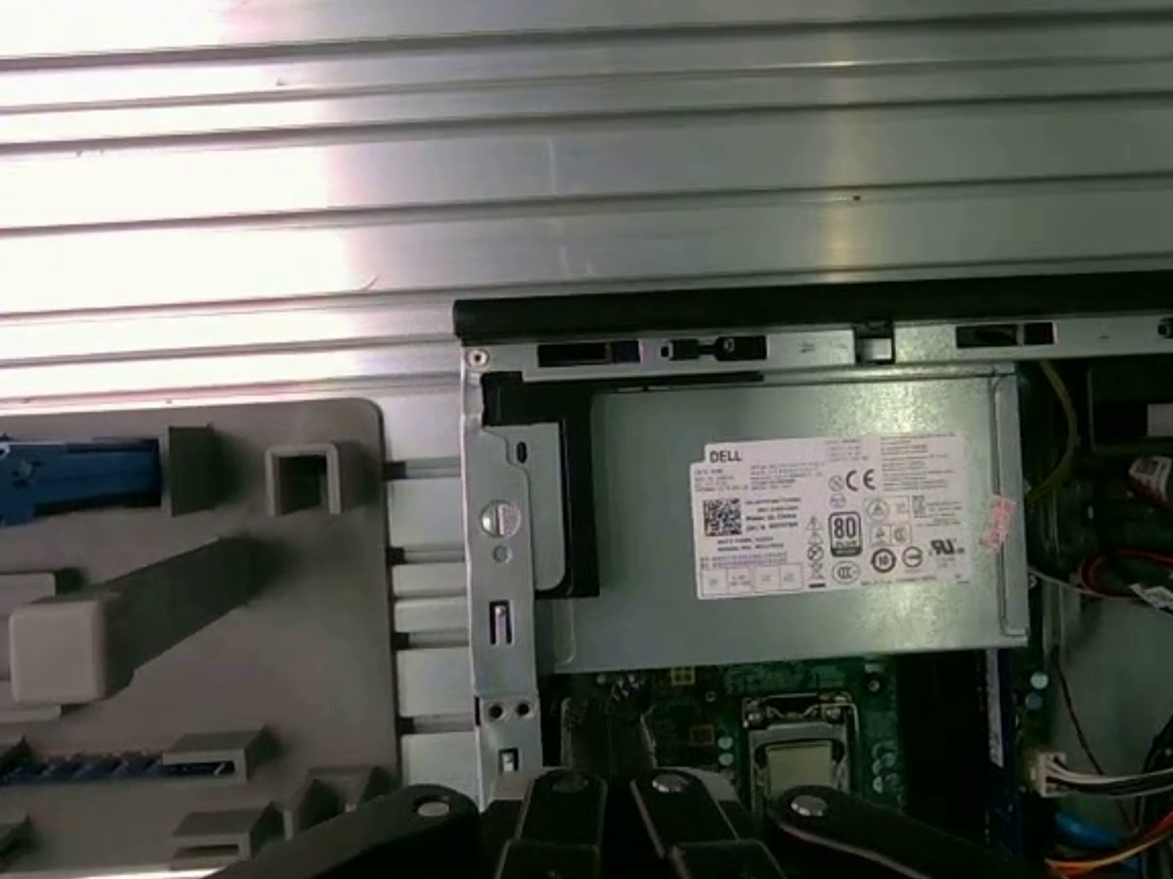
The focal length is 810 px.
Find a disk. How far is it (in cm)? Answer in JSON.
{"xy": [25, 486], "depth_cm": 24.6}
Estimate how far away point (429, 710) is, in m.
0.374
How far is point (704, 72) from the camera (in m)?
0.381
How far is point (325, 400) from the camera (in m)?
0.372
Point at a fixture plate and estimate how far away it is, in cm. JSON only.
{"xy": [147, 606], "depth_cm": 26.4}
